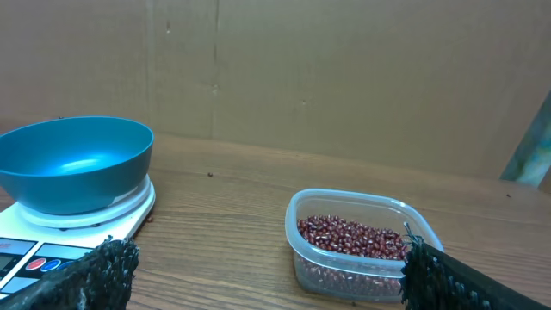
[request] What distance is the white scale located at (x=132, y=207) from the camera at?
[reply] 34.2cm or so.
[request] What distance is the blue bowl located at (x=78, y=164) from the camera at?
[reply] 39.1cm or so.
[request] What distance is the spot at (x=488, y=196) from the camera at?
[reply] 53.9cm or so.
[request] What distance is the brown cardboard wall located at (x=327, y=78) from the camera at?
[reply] 56.9cm or so.
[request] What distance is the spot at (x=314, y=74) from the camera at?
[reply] 56.7cm or so.
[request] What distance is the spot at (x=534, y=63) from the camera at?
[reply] 52.7cm or so.
